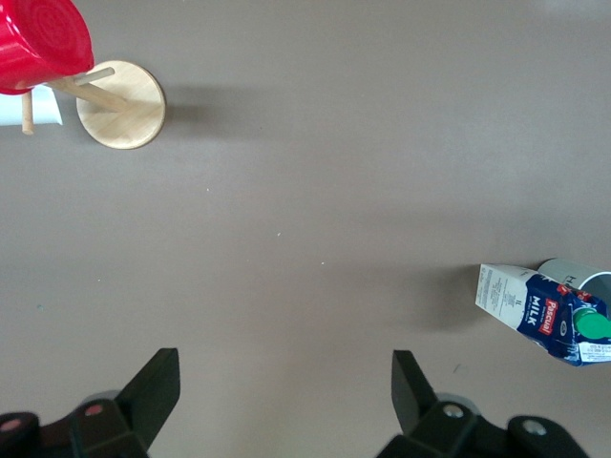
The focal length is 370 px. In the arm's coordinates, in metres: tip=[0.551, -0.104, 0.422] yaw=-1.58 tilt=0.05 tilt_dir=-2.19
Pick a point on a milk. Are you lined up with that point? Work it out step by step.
Milk: pixel (539, 312)
Going straight down, the gripper lands at: (290, 240)
Error right in the picture ≈ 0.322 m
Error up in the picture ≈ -0.084 m
Picture right, in the arm's axes = (cos(yaw), sin(yaw)) = (cos(-1.58), sin(-1.58)) = (-0.009, -1.000)
Picture up, in the arm's axes = (-sin(yaw), cos(yaw)) = (1.000, -0.009)
Move = error right · picture right + error up · picture up = 0.322 · (-0.009, -1.000) + (-0.084) · (1.000, -0.009) = (-0.087, -0.321) m
Goal = tip + move = (0.551, -0.104) + (-0.087, -0.321) = (0.464, -0.425) m
Distance to move = √((-0.087)² + (-0.321)²) = 0.333 m
Lined up (within 0.02 m)? 0.333 ≥ 0.02, so no
